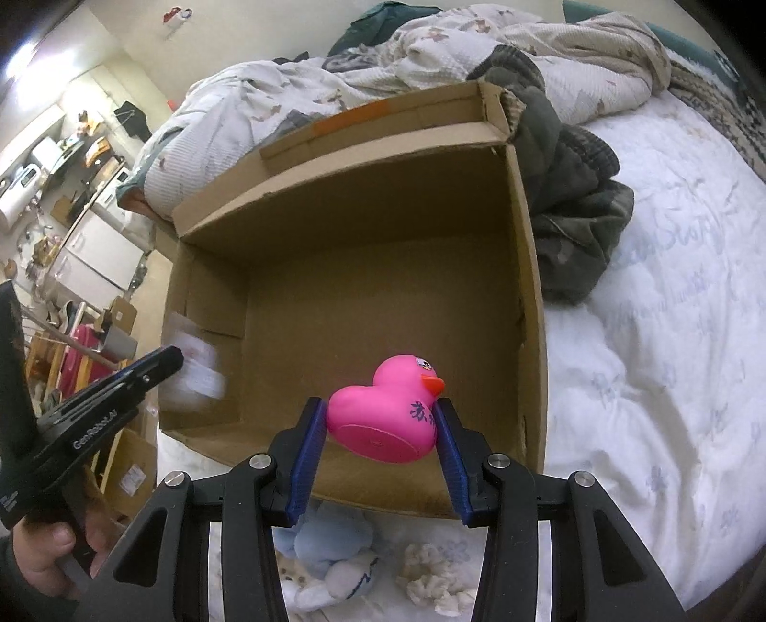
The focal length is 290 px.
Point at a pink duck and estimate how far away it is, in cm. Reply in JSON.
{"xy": [388, 414], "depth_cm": 10.0}
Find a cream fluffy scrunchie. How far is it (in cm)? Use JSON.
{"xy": [435, 577], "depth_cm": 14.4}
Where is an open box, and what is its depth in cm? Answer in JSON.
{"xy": [526, 267], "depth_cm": 12.2}
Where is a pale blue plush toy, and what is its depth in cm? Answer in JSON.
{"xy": [331, 555], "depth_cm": 14.8}
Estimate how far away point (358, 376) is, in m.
0.24
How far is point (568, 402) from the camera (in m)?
0.18
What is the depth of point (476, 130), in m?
0.16
